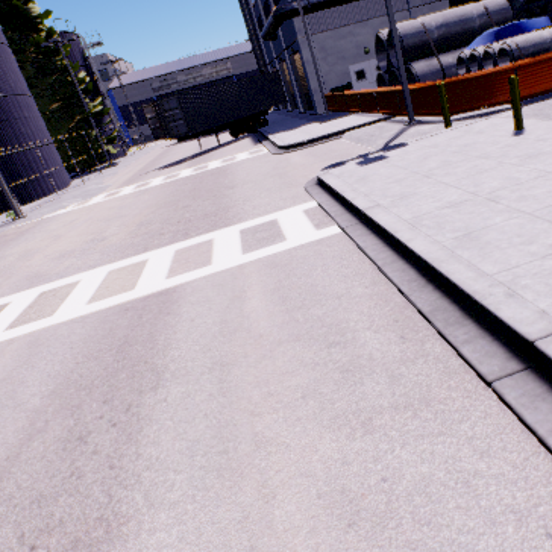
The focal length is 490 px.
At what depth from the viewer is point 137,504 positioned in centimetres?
389

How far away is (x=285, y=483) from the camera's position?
3544 millimetres

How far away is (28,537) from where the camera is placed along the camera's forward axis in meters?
3.98

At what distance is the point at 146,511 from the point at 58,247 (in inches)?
492

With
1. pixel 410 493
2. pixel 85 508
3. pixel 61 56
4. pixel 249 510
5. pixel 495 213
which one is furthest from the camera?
pixel 61 56

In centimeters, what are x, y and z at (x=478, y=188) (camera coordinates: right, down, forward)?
(328, -142, 742)

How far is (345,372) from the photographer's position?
4.52 meters

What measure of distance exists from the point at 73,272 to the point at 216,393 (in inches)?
303

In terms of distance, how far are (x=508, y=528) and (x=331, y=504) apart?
1.11 m

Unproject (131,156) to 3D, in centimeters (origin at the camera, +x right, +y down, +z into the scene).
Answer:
(-1385, -1179, 4927)

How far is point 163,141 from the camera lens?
214 ft

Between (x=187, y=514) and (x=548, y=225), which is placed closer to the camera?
(x=187, y=514)

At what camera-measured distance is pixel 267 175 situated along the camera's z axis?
1633 cm

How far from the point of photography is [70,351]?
23.5ft

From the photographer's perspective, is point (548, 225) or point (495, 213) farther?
point (495, 213)

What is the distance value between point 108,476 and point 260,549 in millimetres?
1742

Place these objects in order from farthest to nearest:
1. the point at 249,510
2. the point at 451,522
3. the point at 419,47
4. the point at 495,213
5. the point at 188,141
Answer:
the point at 188,141 → the point at 419,47 → the point at 495,213 → the point at 249,510 → the point at 451,522

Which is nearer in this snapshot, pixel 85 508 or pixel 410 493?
pixel 410 493

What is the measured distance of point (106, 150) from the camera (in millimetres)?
44407

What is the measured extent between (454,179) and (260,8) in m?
43.8

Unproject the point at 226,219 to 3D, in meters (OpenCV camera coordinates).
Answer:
(-1.13, -1.40, 11.95)

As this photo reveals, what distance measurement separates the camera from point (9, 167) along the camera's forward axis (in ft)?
96.2

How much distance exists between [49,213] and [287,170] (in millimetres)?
13150
